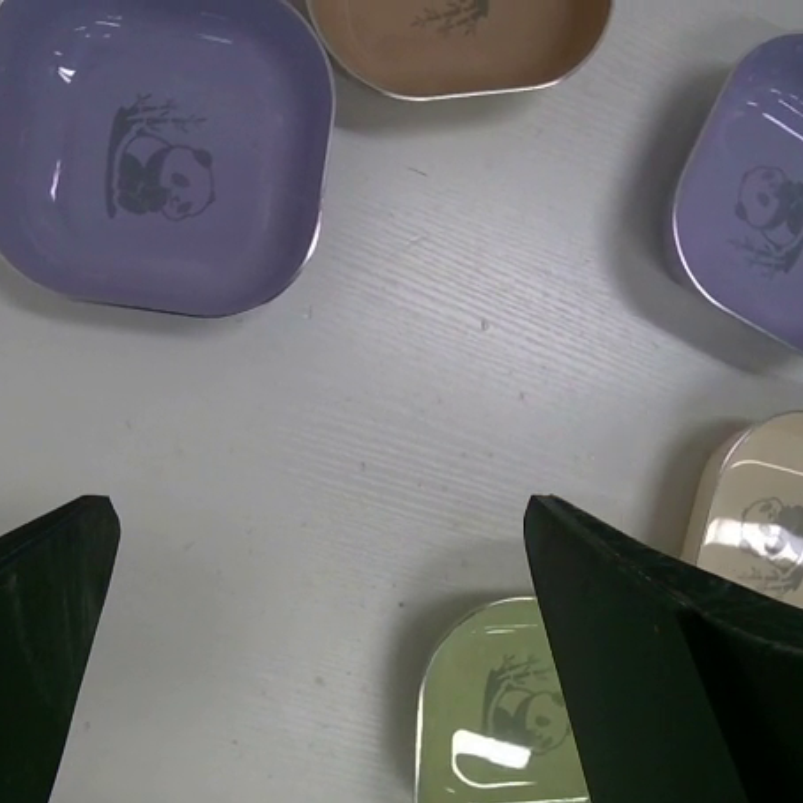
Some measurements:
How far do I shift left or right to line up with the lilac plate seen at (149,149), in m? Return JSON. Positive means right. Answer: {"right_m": -0.083}
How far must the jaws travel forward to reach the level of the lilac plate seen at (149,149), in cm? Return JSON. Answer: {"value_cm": 21.9}
